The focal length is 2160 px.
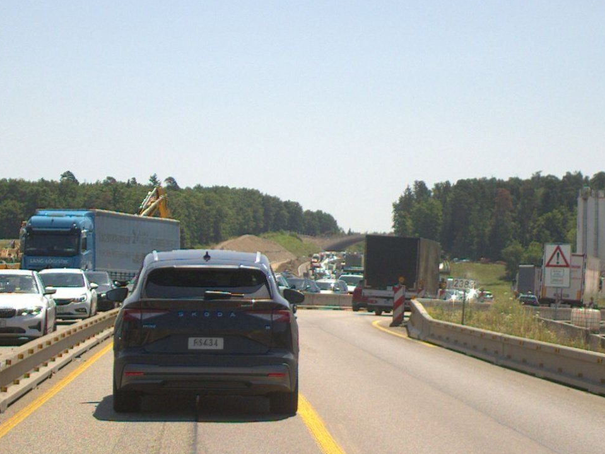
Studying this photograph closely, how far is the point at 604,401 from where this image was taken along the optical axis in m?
25.7

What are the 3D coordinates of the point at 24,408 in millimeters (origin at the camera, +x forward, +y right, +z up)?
(21785, -2818, -1825)

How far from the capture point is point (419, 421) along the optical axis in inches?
829

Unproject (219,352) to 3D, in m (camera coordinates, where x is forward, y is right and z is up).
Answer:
(19.83, -0.76, -1.14)

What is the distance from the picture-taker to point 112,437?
1823 cm

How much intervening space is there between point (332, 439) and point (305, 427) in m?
1.22

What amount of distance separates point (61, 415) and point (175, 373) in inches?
68.8

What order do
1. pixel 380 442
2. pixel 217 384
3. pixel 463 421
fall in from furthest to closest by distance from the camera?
pixel 463 421 > pixel 217 384 > pixel 380 442

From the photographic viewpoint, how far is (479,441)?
18795 mm

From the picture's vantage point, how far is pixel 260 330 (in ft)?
65.4

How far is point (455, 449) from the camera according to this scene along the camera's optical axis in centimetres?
1791

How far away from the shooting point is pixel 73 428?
63.1 ft

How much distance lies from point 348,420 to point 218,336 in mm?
1736

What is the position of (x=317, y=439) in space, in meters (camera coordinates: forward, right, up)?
(18.43, 0.13, -1.80)

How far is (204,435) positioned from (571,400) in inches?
311

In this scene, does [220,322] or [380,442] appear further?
[220,322]

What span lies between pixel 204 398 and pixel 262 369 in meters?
0.75

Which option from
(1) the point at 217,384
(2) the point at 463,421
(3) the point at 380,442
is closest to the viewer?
(3) the point at 380,442

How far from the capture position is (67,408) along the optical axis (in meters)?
21.9

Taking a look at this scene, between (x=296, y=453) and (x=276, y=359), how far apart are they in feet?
9.38

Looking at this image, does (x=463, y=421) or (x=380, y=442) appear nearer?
(x=380, y=442)

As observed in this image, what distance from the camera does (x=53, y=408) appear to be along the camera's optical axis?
21902 millimetres
